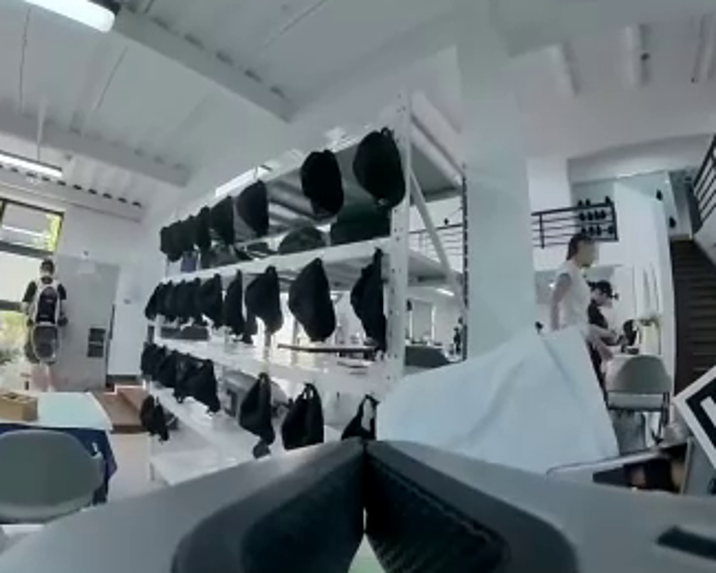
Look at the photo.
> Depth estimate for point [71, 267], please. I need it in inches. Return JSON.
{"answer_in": 140}
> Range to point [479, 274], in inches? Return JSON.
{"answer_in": 48}
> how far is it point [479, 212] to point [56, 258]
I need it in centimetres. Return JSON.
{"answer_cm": 489}
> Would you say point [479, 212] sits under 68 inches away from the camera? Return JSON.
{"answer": true}
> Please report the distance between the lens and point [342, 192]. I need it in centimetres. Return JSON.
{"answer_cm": 113}
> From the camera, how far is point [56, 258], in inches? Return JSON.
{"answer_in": 134}
